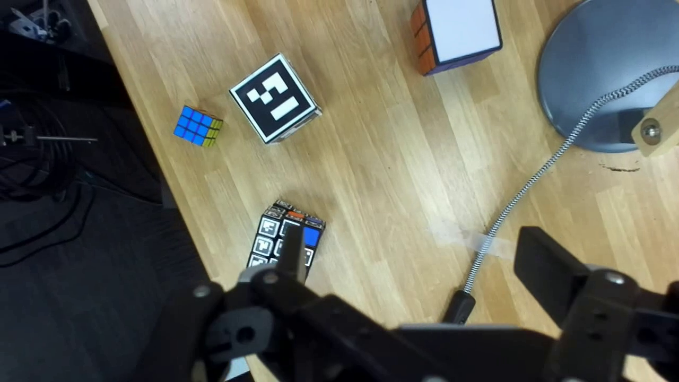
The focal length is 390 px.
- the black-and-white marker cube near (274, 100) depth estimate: 32.8 centimetres
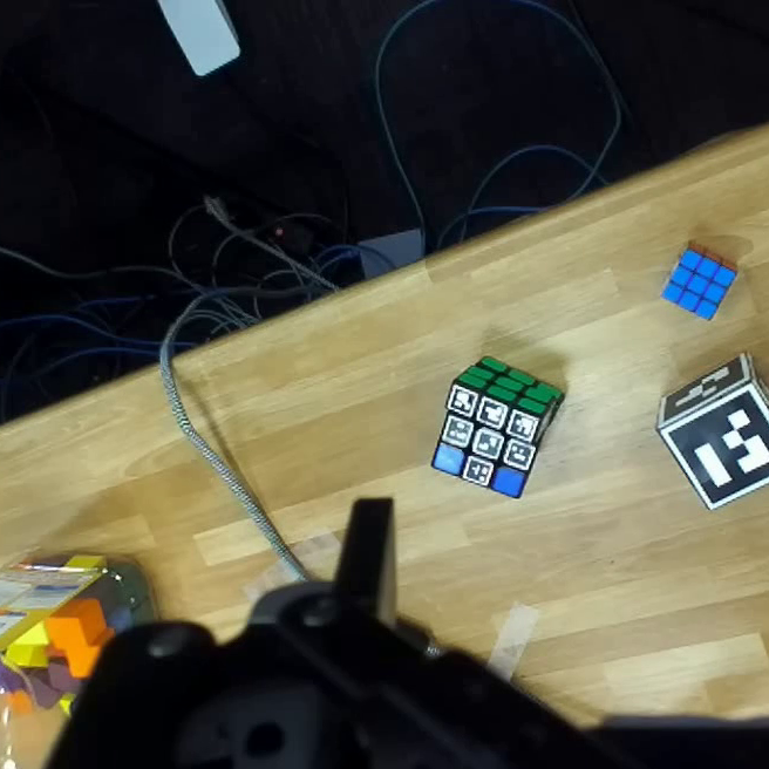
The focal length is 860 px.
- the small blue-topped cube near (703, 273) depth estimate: 46.0 centimetres
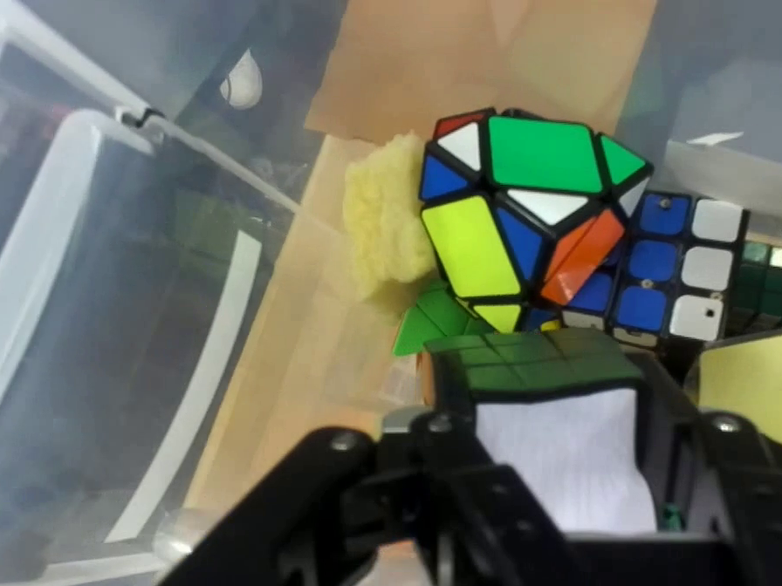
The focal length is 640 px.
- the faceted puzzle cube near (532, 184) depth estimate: 19.8 centimetres
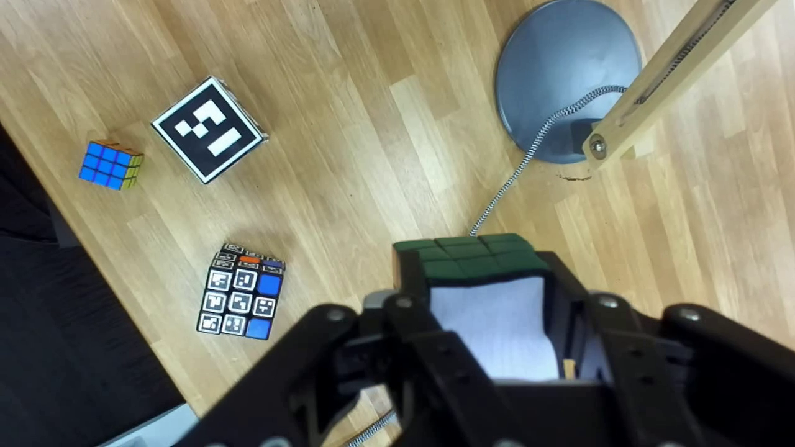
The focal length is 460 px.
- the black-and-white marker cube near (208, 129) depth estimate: 32.4 centimetres
